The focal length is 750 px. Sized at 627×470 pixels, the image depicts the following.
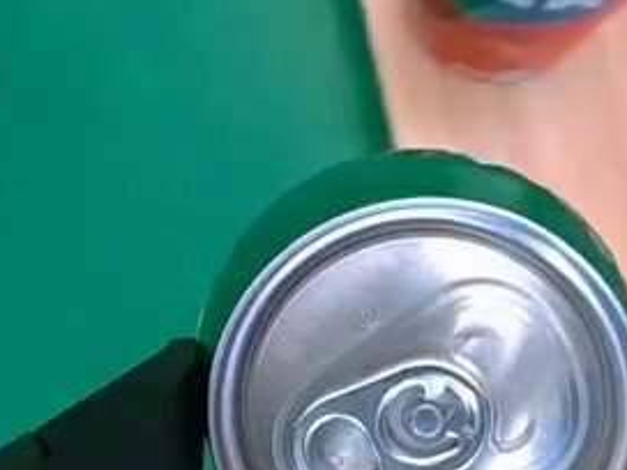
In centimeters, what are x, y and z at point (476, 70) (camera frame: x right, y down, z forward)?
(5.4, -5.4, 24.5)

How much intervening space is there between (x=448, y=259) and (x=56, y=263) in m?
0.236

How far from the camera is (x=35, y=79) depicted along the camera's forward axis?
0.997 feet

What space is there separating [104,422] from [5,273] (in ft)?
0.795

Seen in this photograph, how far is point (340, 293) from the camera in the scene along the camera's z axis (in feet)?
0.315

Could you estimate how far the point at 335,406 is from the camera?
9.6 centimetres

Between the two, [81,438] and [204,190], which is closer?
[81,438]

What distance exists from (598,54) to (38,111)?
0.214m

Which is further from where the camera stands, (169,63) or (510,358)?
(169,63)

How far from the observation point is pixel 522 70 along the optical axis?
0.239 m

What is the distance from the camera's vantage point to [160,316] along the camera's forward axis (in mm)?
298

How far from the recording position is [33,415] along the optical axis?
0.970ft

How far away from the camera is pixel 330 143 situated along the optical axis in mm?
301

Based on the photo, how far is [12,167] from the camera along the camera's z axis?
302mm

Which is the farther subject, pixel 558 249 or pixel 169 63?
pixel 169 63

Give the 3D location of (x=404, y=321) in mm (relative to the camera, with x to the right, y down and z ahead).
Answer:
(12, 11, 95)

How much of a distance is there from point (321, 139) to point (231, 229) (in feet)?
0.167
